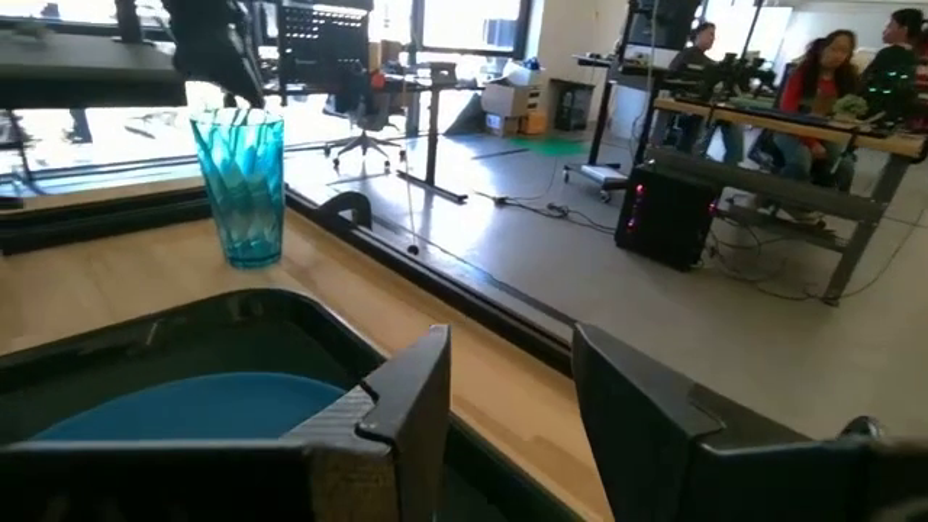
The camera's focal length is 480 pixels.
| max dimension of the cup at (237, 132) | 16.6 cm. |
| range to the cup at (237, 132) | 45.6 cm. |
